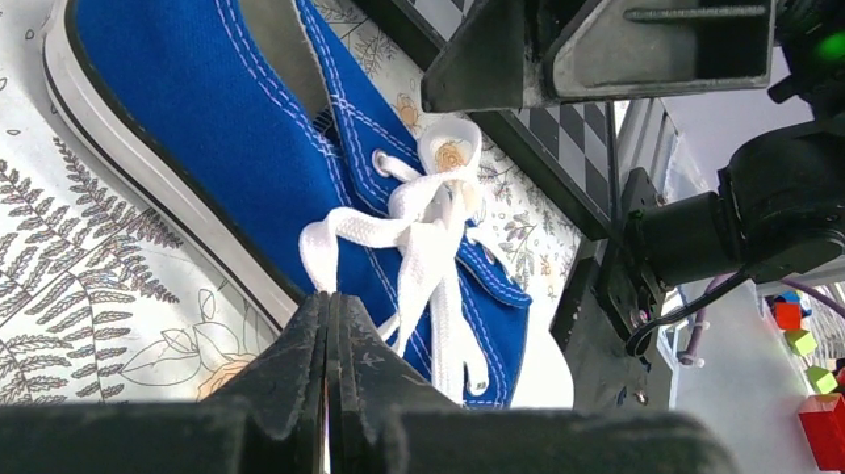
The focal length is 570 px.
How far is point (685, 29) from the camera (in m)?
0.176
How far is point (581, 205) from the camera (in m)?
0.379
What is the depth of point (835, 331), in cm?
79.2
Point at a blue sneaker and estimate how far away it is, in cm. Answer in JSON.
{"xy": [214, 93], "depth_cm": 15.2}
